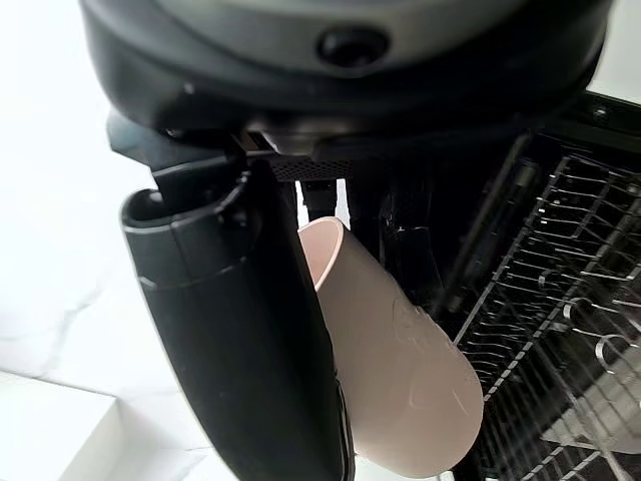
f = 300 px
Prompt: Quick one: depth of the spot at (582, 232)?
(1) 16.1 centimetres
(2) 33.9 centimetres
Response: 2

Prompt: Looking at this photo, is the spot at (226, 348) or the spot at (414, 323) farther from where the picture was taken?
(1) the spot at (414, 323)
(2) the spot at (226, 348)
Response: 1

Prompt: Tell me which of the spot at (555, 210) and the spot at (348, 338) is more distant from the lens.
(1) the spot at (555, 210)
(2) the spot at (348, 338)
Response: 1

